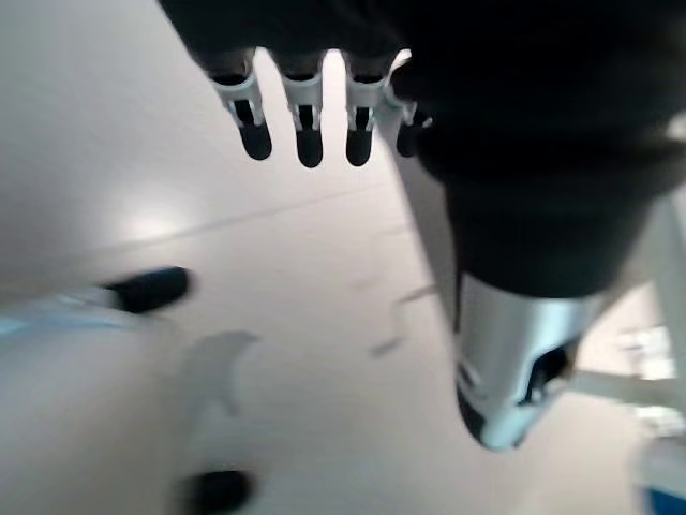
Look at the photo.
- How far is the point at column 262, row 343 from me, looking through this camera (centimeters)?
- 60.7 cm
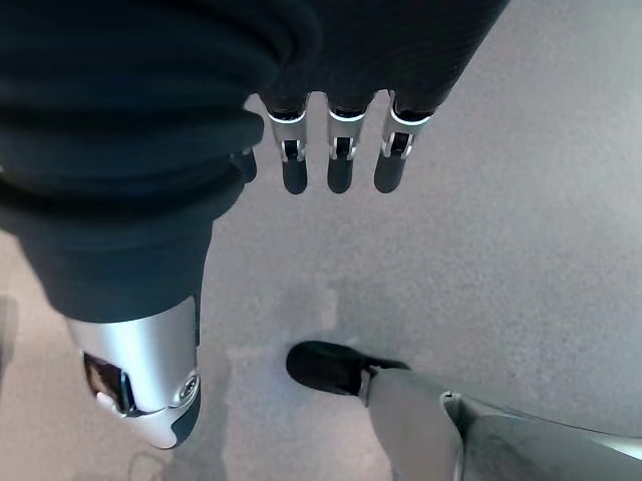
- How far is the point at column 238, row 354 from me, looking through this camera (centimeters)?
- 51.4 cm
